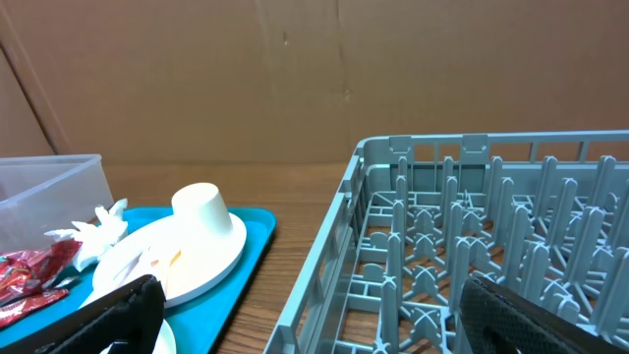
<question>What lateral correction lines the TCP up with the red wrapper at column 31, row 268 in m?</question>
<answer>left: 0.336</answer>
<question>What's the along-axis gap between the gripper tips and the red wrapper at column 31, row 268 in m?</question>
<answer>0.222</answer>
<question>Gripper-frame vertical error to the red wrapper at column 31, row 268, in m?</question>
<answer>down: 0.187</answer>
